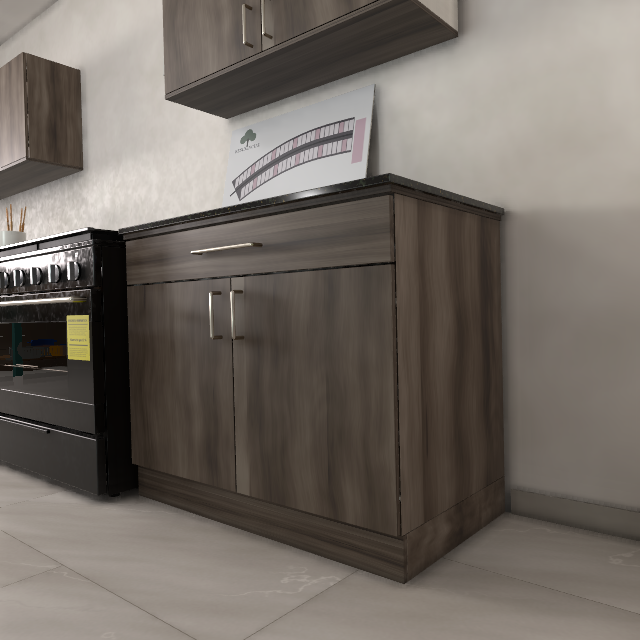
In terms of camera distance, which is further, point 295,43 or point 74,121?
point 74,121

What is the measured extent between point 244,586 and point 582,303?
113.4 centimetres

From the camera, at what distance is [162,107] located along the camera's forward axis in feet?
9.12

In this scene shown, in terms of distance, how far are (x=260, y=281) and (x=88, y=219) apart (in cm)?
215.2

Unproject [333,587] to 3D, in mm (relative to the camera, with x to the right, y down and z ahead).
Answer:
(30, 597, 1273)

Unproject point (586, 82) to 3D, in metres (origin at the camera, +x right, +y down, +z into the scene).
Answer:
(0.720, -0.642, 1.543)

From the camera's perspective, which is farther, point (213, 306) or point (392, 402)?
point (213, 306)

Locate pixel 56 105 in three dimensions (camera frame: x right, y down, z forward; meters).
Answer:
(-1.460, -1.189, 3.163)

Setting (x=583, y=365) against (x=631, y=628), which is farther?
(x=583, y=365)

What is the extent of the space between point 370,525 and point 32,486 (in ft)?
4.65

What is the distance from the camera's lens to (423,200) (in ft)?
4.45

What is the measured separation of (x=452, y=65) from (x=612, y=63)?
0.47 meters

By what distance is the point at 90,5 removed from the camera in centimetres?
318.6

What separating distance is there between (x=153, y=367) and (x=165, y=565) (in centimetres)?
64.8

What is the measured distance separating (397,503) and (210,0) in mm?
1823

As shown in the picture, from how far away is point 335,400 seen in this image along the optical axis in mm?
1361

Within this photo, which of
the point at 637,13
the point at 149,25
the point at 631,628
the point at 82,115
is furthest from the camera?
the point at 82,115

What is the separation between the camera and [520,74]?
1656 millimetres

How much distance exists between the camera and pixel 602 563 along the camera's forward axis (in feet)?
4.46

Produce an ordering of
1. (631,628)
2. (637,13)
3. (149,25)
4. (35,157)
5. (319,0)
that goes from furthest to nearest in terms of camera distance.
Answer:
(35,157), (149,25), (319,0), (637,13), (631,628)

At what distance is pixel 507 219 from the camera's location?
169.2 centimetres

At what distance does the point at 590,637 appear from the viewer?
105.8 cm

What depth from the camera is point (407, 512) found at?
129.1 cm
